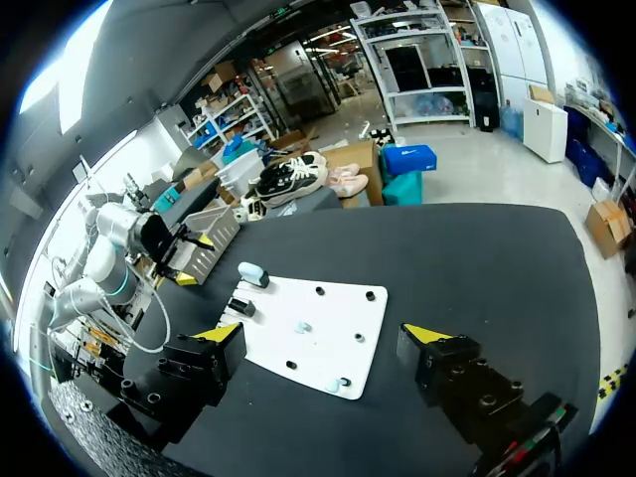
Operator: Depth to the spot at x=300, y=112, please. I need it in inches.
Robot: 145.8 inches
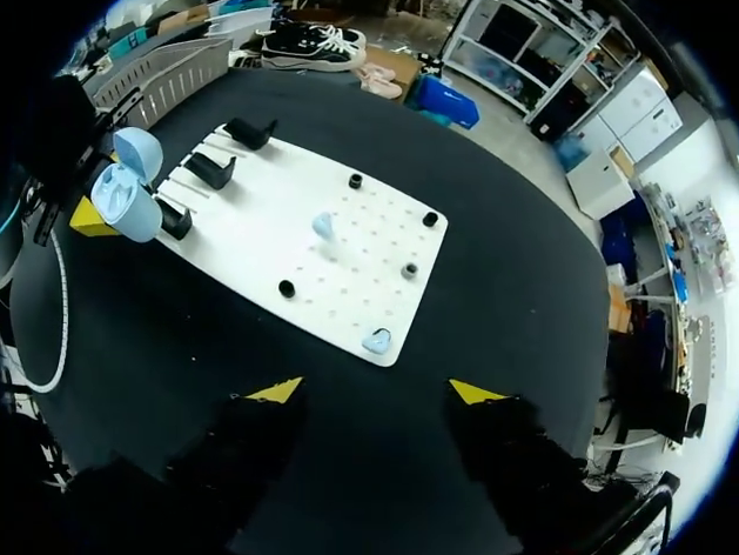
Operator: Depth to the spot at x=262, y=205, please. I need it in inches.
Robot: 8.0 inches
